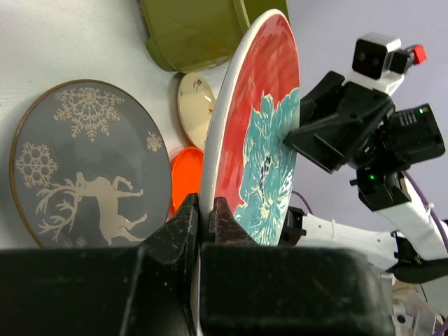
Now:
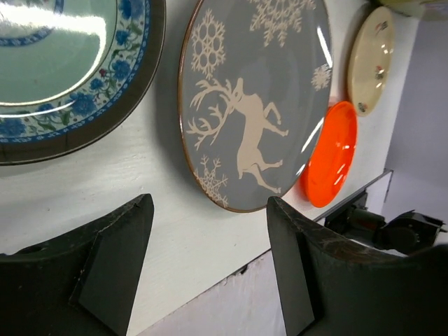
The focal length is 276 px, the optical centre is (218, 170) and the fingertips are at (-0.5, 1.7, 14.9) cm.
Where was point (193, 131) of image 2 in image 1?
[47, 229]
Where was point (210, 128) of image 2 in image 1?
[64, 220]
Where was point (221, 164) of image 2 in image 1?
[86, 241]
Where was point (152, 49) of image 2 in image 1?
out of view
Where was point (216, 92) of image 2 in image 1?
[59, 191]
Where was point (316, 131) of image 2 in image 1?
[168, 179]
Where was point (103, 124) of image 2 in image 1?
out of view
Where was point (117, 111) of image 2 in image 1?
out of view
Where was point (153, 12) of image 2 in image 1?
out of view
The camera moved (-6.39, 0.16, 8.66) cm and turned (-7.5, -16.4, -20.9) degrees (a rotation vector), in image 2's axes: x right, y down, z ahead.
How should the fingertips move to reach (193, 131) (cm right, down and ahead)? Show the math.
Same point in image 1: (47, 229)
Lens distortion: small
Without the rotation = (47, 229) rotated by (7.5, 16.4, 20.9) degrees = (139, 145)
Shift in x = 139 − 193 = -54 px
Pixels from centre = 139 − 218 = -79 px
Depth = (focal length × move right − pixels from centre × move ahead) / shift = (276 × (-6.39) − (-79) × 8.66) / (-54) = (-1763.64 − (-684.14)) / (-54) = -1079.5 / (-54) = 20.0 cm
Right of the camera = (x − centre x) × depth / focal length = (193 − 218) × 20.0 / 276 = -1.8 cm
Down from the camera = (y − centre y) × depth / focal length = (131 − 170) × 20.0 / 276 = -2.8 cm
From the fingertips = (right, down, depth) − fingertips = (-1.8, -2.8, 20.0) − (-0.5, 1.7, 14.9) = (-1.3, -4.5, 5.1) cm
Between the fingers? no
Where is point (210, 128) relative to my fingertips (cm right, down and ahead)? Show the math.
Same point in image 1: (64, 220)
Lens distortion: small
Without the rotation = (64, 220) rotated by (7.5, 16.4, 20.9) degrees = (154, 142)
Shift in x = 154 − 210 = -56 px
Pixels from centre = 154 − 218 = -64 px
Depth = (focal length × move right − pixels from centre × move ahead) / shift = (276 × (-6.39) − (-64) × 8.66) / (-56) = (-1763.64 − (-554.24)) / (-56) = -1209.4 / (-56) = 21.6 cm
Right of the camera = (x − centre x) × depth / focal length = (210 − 218) × 21.6 / 276 = -0.6 cm
Down from the camera = (y − centre y) × depth / focal length = (128 − 170) × 21.6 / 276 = -3.3 cm
From the fingertips = (right, down, depth) − fingertips = (-0.6, -3.3, 21.6) − (-0.5, 1.7, 14.9) = (-0.1, -5.0, 6.7) cm
Between the fingers? no
